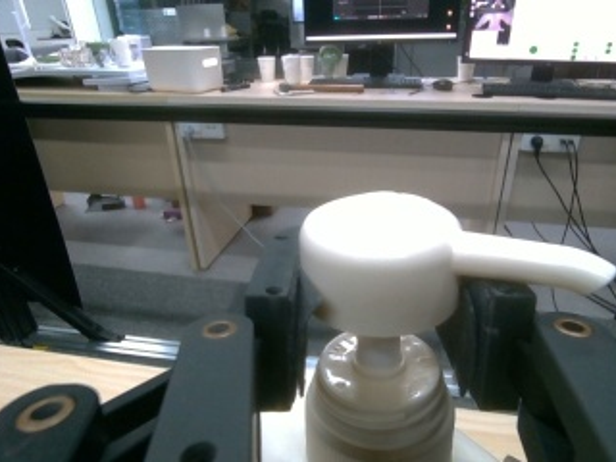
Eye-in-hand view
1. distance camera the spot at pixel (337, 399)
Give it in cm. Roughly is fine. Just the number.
9
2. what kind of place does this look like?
it looks like an office or lab with long desks and computer monitors.
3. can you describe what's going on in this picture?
a dark two-jawed gripper is positioned around the white pump top of a bottle, with its nozzle pointing to the right. behind it there's a long desk with monitors, cups and a white box on it. some cables hang down below the desk on the right.
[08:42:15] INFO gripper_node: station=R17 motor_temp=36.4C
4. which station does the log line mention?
the log line gives the station as R17.
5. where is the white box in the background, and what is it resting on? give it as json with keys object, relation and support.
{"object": "white box", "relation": "on", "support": "desk"}
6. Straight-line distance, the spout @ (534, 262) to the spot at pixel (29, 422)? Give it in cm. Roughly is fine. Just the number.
8
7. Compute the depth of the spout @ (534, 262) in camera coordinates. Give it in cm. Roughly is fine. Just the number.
7
